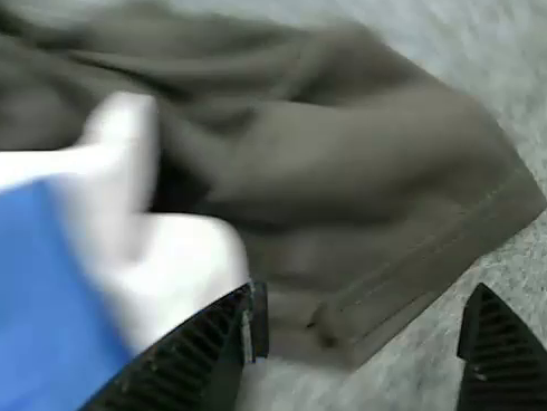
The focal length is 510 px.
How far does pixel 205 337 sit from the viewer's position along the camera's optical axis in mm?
105

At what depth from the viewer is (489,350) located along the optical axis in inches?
3.88

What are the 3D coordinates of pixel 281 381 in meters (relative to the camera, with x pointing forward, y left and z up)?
(0.163, -0.003, -0.057)

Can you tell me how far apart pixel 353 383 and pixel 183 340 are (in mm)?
81

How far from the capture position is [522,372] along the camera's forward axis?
0.303 ft

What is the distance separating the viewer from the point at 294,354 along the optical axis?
163 millimetres

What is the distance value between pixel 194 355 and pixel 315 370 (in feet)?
0.241

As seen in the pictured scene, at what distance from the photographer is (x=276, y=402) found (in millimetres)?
163

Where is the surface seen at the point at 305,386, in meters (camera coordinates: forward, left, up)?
(0.163, -0.010, -0.059)

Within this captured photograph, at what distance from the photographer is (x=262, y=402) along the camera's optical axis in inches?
6.40

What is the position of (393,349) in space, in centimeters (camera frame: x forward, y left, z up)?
(16.5, -3.9, -4.7)

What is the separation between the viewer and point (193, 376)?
9.5 centimetres

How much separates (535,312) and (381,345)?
5.3 centimetres

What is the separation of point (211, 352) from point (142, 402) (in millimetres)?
18

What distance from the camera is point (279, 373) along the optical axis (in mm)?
162

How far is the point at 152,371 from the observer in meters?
0.095
